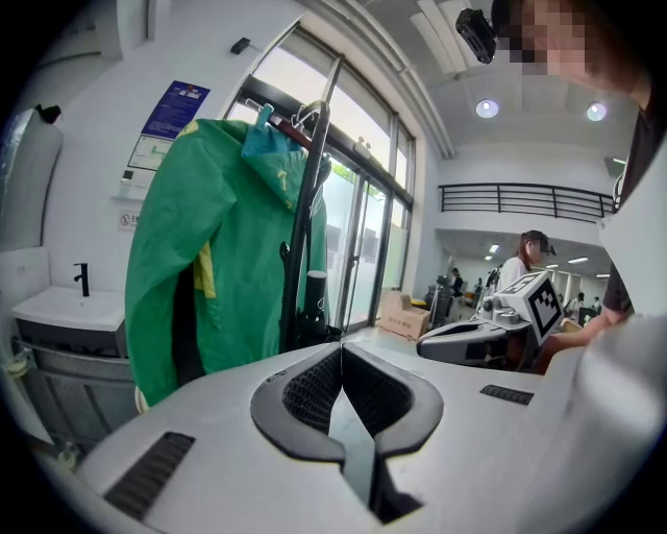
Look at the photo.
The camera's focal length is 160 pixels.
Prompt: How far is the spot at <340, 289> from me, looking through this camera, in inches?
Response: 84.2 in

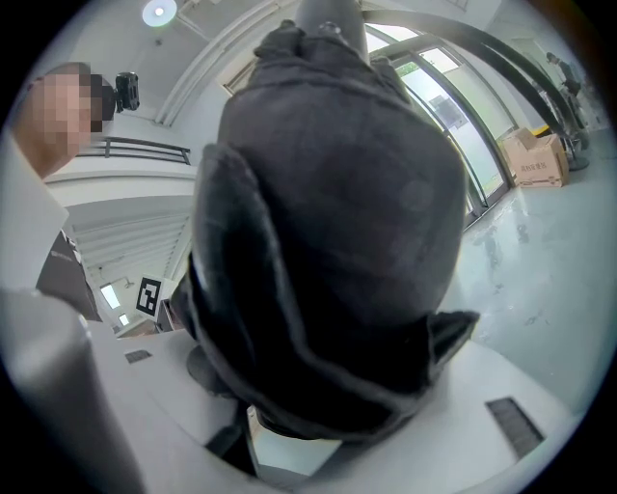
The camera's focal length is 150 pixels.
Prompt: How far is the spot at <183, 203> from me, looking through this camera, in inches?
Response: 62.9 in

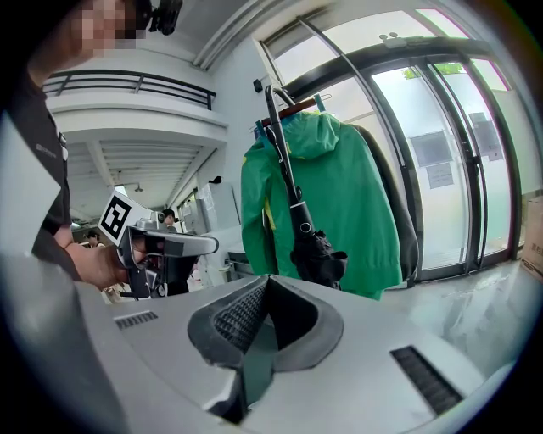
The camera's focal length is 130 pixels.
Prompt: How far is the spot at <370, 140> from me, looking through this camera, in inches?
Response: 13.2 in

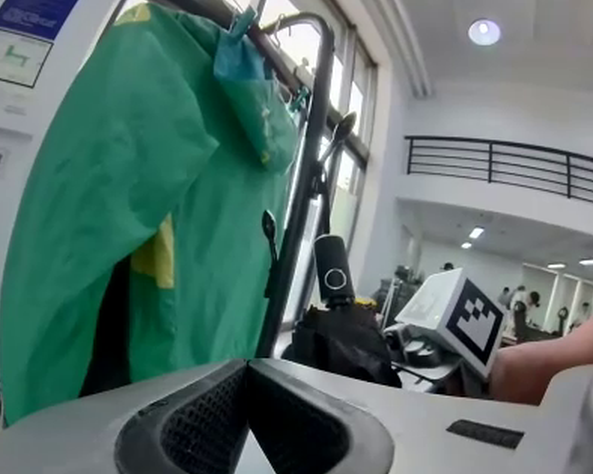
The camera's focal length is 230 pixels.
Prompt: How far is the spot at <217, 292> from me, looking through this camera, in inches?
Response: 13.3 in

